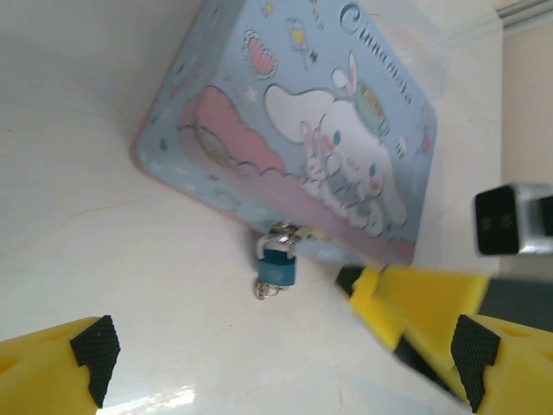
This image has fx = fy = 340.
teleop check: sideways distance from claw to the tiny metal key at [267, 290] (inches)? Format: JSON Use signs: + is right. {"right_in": -0.4}
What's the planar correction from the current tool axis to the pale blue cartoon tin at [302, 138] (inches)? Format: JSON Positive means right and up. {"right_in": 0.4, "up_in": 1.3}
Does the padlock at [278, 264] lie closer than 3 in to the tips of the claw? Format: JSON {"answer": false}
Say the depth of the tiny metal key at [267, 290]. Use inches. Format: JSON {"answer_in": 9.1}
